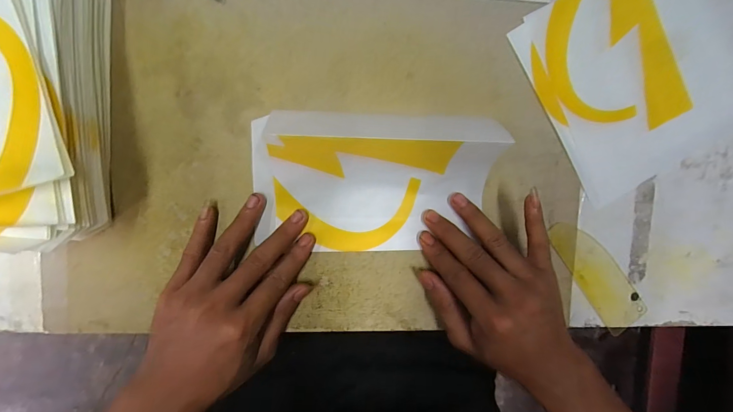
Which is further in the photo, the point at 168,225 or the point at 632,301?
the point at 632,301

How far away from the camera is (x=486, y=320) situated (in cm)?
24.0

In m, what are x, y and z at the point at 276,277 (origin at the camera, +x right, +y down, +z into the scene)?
(-0.068, 0.054, 0.258)

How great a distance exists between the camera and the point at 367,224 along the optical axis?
0.931ft

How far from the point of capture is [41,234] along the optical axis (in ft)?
0.684

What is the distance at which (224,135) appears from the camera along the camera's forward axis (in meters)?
0.268

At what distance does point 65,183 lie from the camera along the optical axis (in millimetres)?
204

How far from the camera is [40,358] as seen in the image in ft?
3.144

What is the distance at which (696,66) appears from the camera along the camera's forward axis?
12.19 inches

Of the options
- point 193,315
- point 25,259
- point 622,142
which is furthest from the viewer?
point 622,142

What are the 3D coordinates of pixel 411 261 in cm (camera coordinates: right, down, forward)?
(3.8, 4.7, 29.1)

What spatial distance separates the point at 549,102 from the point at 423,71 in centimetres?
11.2

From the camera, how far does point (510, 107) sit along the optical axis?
0.289 metres

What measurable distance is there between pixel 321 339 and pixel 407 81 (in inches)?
10.34

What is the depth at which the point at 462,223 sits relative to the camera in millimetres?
281

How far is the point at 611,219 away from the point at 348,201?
0.784 feet

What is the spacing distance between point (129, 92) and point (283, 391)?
296 millimetres

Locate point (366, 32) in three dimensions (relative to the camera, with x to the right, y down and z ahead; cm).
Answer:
(0.0, -13.9, 27.3)

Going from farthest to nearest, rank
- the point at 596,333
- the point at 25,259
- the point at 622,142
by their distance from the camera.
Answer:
the point at 596,333 > the point at 622,142 > the point at 25,259

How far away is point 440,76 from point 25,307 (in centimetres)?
38.2

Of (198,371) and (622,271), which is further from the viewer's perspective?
(622,271)

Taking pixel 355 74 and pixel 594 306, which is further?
pixel 594 306

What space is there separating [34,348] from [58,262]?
3.360ft
